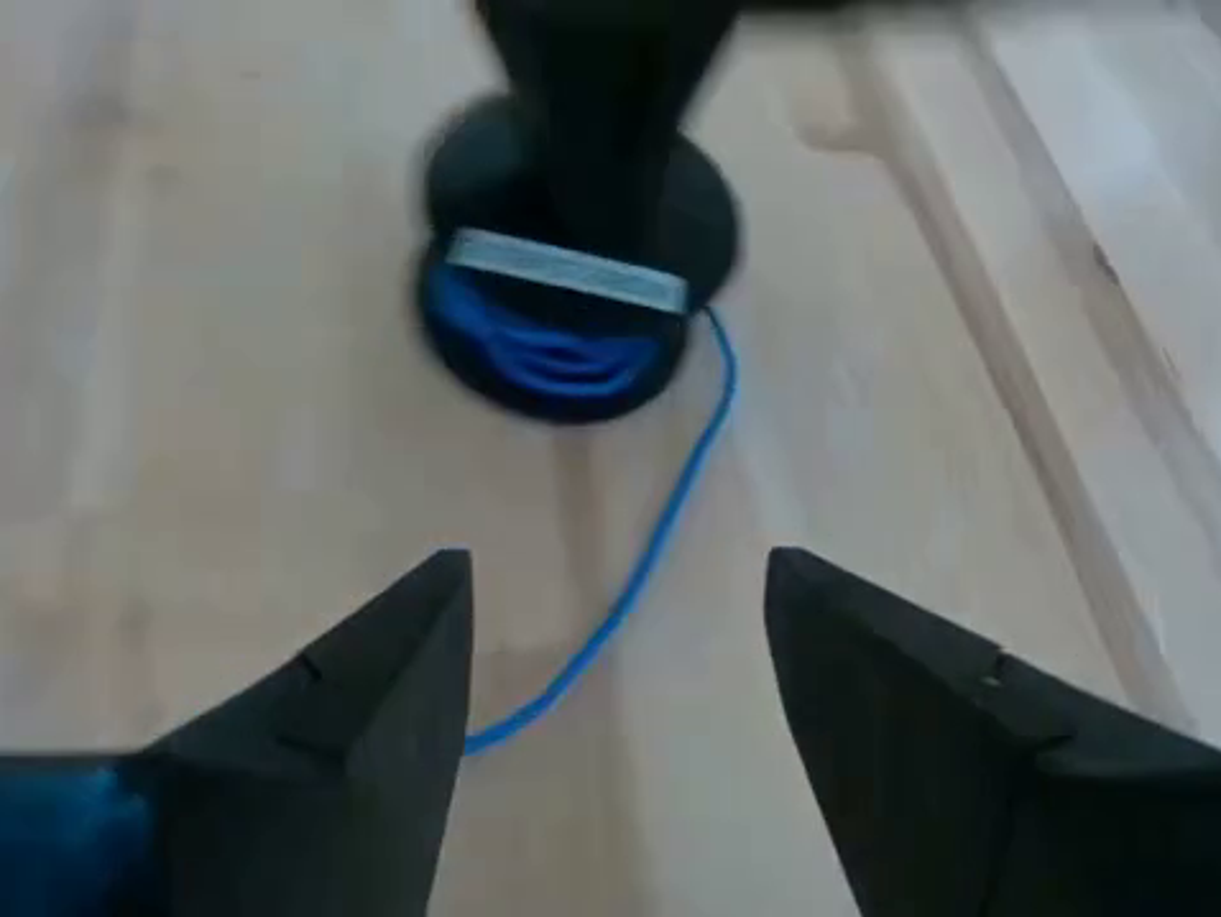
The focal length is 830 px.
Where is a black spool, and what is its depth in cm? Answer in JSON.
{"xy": [565, 167], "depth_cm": 15.3}
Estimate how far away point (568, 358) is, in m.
0.172
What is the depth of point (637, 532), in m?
0.171
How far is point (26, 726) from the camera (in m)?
0.134
